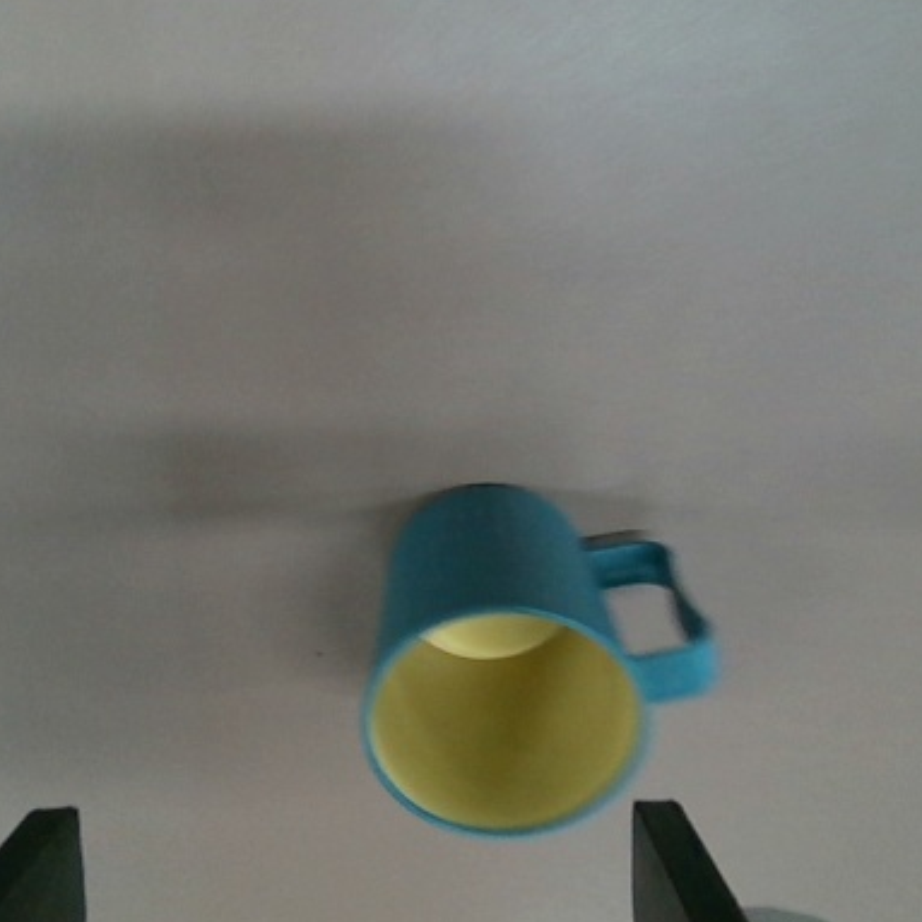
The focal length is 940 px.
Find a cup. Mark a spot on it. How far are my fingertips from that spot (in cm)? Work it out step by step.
Where the fingertips would meet: pixel (358, 817), depth: about 16.4 cm
Cup: pixel (506, 696), depth: about 33.6 cm
Forward = object depth - fingertip depth = 33.6 - 16.4 = 17.2 cm
Right of the fingertips: about 4.2 cm
Down from the fingertips: about 1.9 cm
Total distance = sqrt(forward^2 + right^2 + down^2) = sqrt(17.2^2 + 4.2^2 + 1.9^2) = 17.8 cm
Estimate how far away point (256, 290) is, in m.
0.314
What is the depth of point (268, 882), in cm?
41.3
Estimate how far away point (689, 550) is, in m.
0.348
